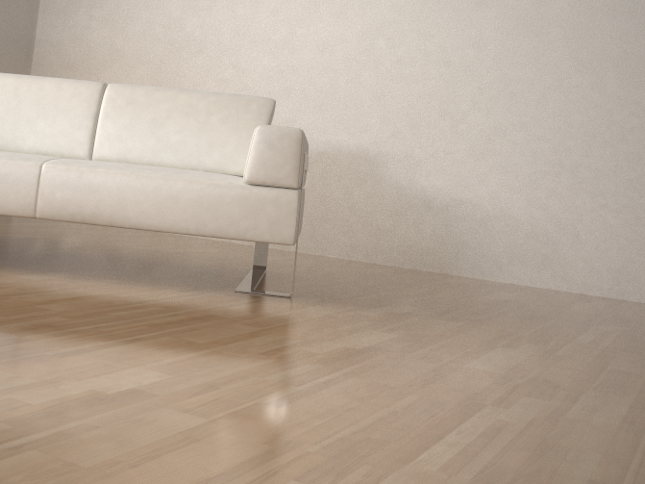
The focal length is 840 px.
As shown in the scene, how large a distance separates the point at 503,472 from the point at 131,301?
1439 millimetres

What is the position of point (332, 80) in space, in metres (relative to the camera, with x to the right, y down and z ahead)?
(0.06, -0.90, 4.68)

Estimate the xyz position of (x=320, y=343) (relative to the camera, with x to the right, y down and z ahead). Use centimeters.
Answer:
(-1, 25, 223)

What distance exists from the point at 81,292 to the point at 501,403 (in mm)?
1365

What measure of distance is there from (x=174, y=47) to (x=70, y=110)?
1832 millimetres

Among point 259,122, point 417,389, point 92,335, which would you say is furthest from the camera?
point 259,122

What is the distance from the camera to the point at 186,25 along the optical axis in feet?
16.7

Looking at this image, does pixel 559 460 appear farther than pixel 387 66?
No

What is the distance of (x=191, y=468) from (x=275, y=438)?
208 millimetres

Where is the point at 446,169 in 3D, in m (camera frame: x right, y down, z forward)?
(0.64, -0.38, 4.42)

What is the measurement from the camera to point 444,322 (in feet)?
9.22

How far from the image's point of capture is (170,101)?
345 cm

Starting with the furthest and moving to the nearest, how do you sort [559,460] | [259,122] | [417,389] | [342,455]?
[259,122] → [417,389] → [559,460] → [342,455]

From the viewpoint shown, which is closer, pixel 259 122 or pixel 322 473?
pixel 322 473

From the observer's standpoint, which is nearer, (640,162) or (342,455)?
(342,455)

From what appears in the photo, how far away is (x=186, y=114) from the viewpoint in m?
3.43

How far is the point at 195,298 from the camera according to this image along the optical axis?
273 cm

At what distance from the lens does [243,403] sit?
159cm

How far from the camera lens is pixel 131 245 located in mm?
4176

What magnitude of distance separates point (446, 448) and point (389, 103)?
10.7ft

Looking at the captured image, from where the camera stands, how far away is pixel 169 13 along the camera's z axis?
5.14 metres

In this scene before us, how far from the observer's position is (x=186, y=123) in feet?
11.2

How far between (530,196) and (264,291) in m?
1.74
